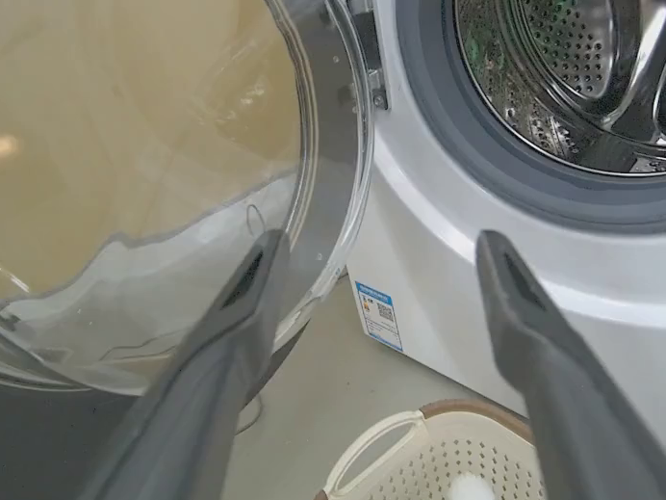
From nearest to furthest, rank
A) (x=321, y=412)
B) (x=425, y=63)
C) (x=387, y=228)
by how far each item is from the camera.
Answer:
(x=425, y=63)
(x=387, y=228)
(x=321, y=412)

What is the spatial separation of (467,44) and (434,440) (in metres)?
0.40

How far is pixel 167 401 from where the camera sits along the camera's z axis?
0.232 feet

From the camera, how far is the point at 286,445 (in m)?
0.68

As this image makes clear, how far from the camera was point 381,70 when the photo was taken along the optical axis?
46.0cm

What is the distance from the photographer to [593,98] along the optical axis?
0.69m

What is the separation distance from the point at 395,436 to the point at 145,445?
53.7cm

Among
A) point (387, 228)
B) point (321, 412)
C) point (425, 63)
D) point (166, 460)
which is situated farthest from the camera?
point (321, 412)

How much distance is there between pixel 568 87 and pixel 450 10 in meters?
0.38

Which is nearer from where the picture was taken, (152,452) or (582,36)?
(152,452)

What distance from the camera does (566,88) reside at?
2.309 ft

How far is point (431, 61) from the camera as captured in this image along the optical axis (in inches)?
16.99

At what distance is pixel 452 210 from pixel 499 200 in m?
0.06

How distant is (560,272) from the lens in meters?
0.44

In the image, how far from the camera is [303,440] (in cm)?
67.5

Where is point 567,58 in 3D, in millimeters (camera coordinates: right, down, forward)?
(360, -295, 683)

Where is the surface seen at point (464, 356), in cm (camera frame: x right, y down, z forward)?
(16.8, 13.6, 60.4)

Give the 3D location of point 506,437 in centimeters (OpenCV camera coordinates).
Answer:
(16.8, 18.1, 45.7)

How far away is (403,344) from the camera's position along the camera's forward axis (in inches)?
27.28

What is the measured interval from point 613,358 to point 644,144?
404 mm

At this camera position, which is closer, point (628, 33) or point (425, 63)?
point (425, 63)

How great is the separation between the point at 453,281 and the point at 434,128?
0.590 ft

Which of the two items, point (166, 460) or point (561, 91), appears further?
point (561, 91)
